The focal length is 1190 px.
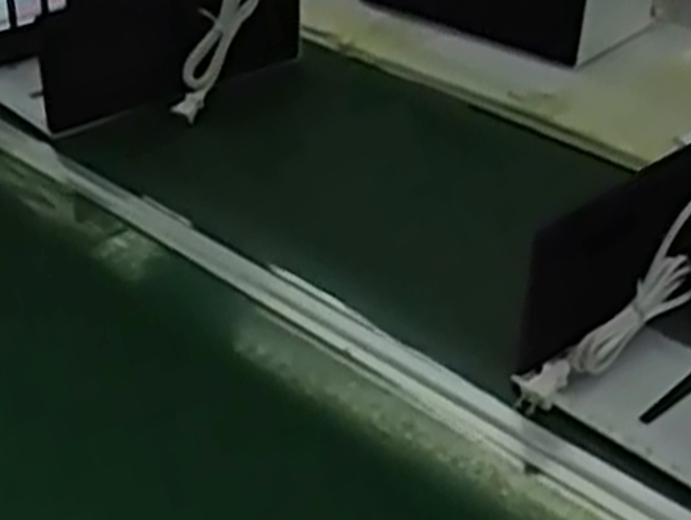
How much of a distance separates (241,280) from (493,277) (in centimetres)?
65.6

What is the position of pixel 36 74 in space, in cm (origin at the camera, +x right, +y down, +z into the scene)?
(-36.3, -21.8, 141.3)

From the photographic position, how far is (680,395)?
923 millimetres

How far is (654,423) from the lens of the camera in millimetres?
894

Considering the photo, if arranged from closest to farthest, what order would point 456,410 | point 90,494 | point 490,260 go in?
point 456,410
point 90,494
point 490,260

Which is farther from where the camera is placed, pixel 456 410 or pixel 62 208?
pixel 62 208

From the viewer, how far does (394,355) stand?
0.983 metres

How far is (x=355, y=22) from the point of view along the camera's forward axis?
156.7cm

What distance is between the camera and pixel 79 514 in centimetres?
126.0

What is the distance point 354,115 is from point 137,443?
0.468 metres

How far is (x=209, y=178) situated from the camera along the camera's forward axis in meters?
1.401

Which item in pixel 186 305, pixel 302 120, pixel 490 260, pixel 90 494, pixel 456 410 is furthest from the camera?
pixel 490 260

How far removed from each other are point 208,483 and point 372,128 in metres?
0.477

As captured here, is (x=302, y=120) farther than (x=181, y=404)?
Yes

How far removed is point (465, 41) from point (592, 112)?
0.257 m

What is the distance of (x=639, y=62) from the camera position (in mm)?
1386

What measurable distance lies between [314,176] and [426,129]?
151mm

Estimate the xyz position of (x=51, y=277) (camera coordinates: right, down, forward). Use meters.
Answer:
(-0.279, 0.016, 1.150)

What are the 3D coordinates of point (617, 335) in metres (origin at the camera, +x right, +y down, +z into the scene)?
(0.213, 0.059, 0.922)

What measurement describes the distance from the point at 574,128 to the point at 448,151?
227 mm

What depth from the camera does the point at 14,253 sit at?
1.152 meters

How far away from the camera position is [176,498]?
1254 mm

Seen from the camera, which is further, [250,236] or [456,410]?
[250,236]
